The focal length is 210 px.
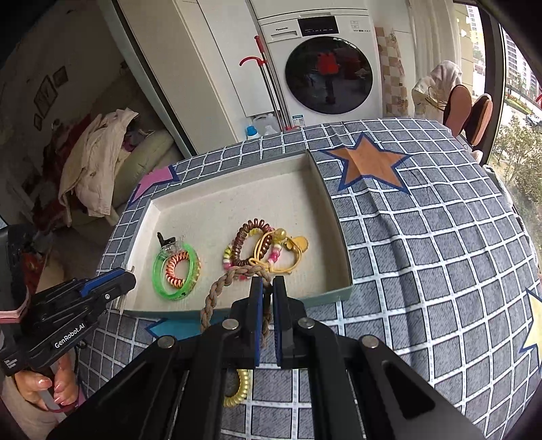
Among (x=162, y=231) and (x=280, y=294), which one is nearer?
(x=280, y=294)

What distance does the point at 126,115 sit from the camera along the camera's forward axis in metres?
0.842

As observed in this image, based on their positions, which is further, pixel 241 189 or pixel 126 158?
pixel 126 158

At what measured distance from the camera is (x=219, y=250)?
0.260 m

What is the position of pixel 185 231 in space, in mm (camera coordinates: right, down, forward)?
(-122, -1, 303)

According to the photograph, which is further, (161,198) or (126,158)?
(126,158)

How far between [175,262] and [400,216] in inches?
11.52

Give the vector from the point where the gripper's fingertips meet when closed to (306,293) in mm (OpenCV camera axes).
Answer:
(40, 24, 67)

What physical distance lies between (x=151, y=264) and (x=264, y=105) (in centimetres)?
119.0

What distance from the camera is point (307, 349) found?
6.8 cm

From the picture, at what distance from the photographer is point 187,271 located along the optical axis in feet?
0.827

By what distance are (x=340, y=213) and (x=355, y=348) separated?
19.8 centimetres

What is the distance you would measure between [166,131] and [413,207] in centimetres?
122.7

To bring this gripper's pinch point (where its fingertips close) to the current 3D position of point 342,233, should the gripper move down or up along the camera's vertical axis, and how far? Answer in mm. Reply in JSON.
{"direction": "up", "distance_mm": 34}

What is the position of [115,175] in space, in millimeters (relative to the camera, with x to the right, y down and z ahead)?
(-772, -291, 846)

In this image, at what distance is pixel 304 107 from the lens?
1.061 m

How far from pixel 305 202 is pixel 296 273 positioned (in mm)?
101

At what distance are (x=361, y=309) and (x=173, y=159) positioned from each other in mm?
1197

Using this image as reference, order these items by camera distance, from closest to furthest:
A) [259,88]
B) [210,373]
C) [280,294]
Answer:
[210,373] < [280,294] < [259,88]

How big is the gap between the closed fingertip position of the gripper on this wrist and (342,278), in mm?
93

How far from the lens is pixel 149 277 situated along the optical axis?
0.885ft

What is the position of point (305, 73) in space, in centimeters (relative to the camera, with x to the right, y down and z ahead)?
(21.7, -85.7, 88.0)

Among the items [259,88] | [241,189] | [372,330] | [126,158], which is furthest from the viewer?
[259,88]

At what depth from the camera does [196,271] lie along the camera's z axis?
0.770ft

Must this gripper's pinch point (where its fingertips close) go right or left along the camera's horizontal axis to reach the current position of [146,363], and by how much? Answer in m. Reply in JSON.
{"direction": "left", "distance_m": 0.042}

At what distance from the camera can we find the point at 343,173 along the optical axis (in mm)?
281

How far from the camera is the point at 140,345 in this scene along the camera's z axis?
208 mm
